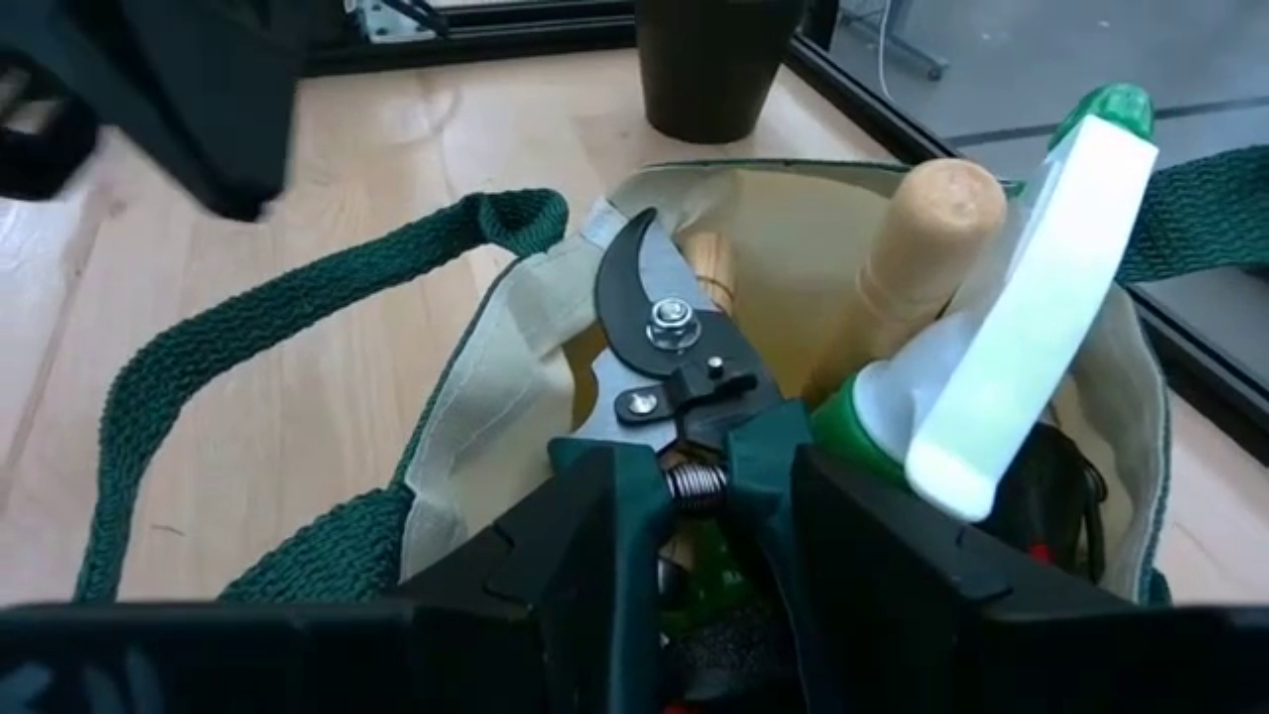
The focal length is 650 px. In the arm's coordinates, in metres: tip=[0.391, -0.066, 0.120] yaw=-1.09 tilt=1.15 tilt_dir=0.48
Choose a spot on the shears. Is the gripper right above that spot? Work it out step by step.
Shears: pixel (671, 377)
Going straight down, the gripper lands at: (702, 472)
Offset right in the picture ≈ -0.005 m
Offset up in the picture ≈ 0.017 m
Picture right, in the arm's axes = (cos(yaw), sin(yaw)) = (cos(-1.09), sin(-1.09)) = (0.462, -0.887)
Picture up, in the arm's axes = (-sin(yaw), cos(yaw)) = (0.887, 0.462)
Move = offset right · picture right + offset up · picture up = -0.005 · (0.462, -0.887) + 0.017 · (0.887, 0.462) = (0.013, 0.012) m
New position = tip + move = (0.391, -0.066) + (0.013, 0.012) = (0.404, -0.054) m
Distance to move = √(0.013² + 0.012²) = 0.018 m
Lined up (within 0.02 m)? 0.018 < 0.02, so yes
